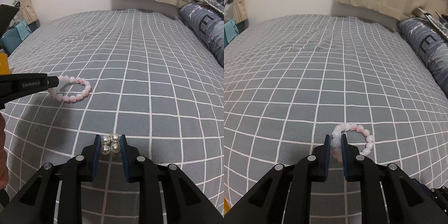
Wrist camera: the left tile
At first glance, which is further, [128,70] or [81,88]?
[128,70]

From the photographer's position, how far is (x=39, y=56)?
1.066ft

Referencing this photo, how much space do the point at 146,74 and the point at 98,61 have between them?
0.120 m

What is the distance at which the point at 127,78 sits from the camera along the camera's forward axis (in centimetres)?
19.8

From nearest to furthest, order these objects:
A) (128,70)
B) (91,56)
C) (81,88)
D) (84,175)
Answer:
(84,175), (81,88), (128,70), (91,56)

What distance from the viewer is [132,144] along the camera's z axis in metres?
0.131

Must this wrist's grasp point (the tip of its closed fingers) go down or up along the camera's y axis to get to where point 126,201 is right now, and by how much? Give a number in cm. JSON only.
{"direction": "down", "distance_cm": 7.1}

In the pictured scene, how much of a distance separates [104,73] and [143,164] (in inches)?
7.44

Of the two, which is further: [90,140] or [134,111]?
[134,111]

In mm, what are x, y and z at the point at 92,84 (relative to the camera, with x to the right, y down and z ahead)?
(-36, -51, 193)

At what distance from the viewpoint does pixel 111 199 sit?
0.096 m

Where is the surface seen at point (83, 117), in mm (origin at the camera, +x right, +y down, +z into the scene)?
(-43, 9, 156)

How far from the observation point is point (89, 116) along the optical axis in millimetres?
157

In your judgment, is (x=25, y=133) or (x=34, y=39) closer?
(x=25, y=133)

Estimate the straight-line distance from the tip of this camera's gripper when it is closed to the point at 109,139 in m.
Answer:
0.008

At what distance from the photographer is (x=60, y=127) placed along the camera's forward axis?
0.487 ft

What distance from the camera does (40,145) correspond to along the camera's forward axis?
0.132 metres

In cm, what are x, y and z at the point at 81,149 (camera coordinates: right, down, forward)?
(-4.1, 5.0, 13.0)

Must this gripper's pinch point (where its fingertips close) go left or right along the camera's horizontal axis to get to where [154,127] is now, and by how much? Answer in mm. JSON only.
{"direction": "right", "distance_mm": 60}

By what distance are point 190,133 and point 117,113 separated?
0.401 ft

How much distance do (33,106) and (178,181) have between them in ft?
0.812

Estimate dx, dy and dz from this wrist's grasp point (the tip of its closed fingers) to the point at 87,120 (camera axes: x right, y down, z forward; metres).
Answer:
(-0.037, -0.024, 0.024)

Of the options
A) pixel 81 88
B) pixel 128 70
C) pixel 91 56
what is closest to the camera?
pixel 81 88

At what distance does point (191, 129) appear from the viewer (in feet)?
0.434

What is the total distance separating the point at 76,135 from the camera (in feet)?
0.460

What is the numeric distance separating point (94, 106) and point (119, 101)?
41 millimetres

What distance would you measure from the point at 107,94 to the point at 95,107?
0.106 feet
